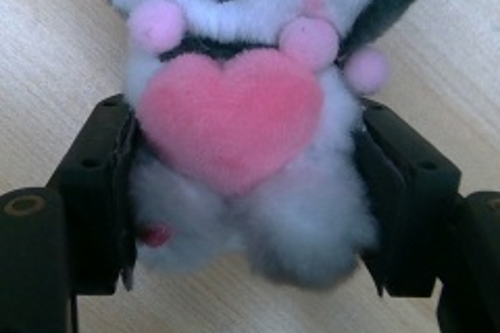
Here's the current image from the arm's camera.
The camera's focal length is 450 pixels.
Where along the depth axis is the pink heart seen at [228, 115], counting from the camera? 6.4 centimeters, roughly.
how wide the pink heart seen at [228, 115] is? Somewhere near 2.4 centimeters.
